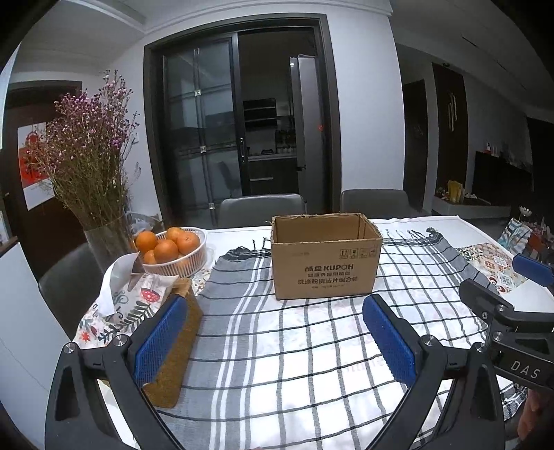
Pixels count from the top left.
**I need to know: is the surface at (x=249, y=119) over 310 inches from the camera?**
No.

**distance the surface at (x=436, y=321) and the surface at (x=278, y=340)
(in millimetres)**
348 millimetres.

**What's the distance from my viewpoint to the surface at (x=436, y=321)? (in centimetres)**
33.8 centimetres.

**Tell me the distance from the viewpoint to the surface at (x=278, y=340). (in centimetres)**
37.6 centimetres.

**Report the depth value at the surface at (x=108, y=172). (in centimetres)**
33.3 centimetres.

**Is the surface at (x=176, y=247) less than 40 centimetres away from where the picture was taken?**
No.

